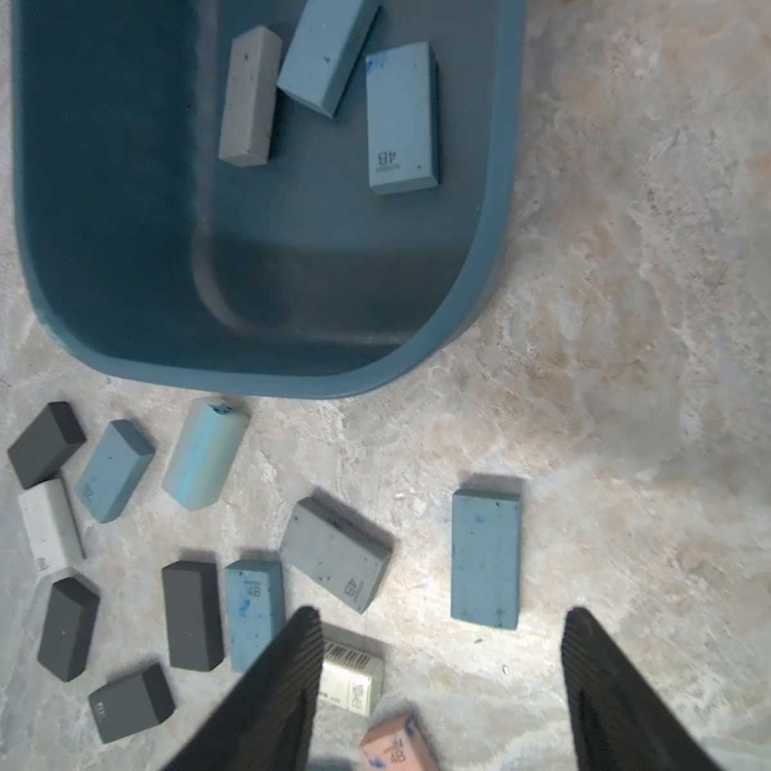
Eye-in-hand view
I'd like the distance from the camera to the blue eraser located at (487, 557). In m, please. 0.159
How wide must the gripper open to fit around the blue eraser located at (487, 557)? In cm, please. 2.6
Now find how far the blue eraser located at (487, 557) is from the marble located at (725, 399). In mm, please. 96
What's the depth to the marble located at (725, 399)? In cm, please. 14.3
